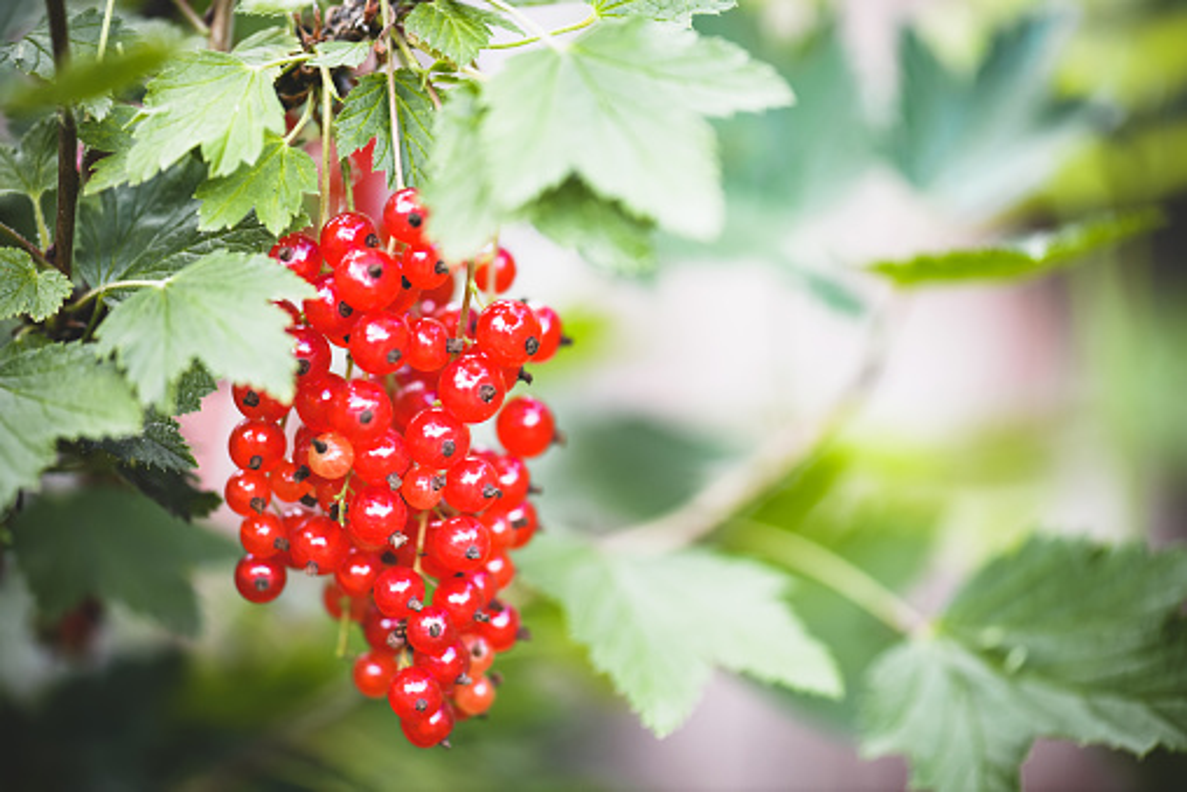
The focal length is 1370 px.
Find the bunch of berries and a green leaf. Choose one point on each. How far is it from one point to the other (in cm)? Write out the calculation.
Bunch of berries: at (400, 461), depth ≈ 17.3 cm
Green leaf: at (676, 622), depth ≈ 23.0 cm
Offset across the image ≈ 4.8 cm
Depth offset = 23.0 - 17.3 = 5.7 cm
Total distance = √(offset across the image² + depth offset²) = √(4.8² + 5.7²) = 7.5 cm
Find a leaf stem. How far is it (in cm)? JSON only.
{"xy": [833, 573], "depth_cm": 29.1}
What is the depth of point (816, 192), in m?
0.336
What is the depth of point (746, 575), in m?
0.247
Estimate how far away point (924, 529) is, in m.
0.308
